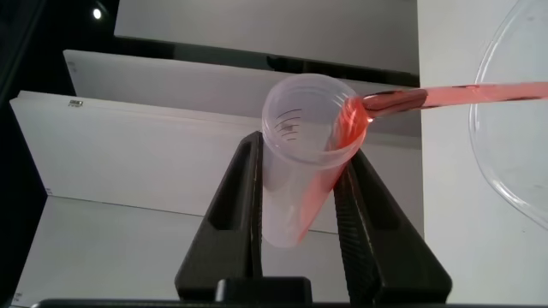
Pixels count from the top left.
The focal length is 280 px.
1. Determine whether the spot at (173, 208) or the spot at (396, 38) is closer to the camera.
the spot at (173, 208)
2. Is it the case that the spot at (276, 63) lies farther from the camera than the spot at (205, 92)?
yes
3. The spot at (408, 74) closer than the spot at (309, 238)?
no
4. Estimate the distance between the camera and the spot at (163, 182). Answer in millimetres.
1029 millimetres
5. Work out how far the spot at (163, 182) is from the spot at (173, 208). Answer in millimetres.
123 millimetres
